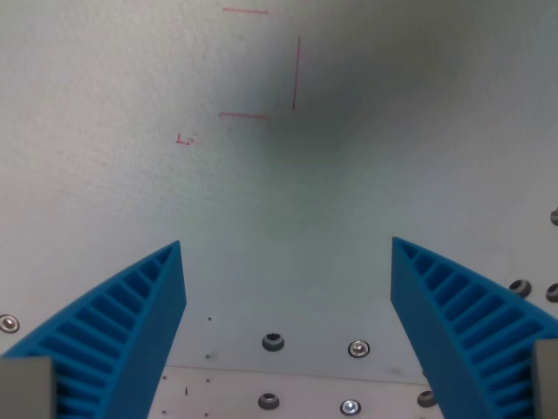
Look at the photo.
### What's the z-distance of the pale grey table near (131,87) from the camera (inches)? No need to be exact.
Around 14 inches.

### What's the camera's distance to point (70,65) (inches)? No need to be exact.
Around 14 inches.

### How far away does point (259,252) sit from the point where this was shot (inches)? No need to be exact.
Around 16 inches.

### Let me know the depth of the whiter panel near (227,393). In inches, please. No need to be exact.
Around 18 inches.

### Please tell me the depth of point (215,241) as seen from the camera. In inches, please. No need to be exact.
Around 15 inches.

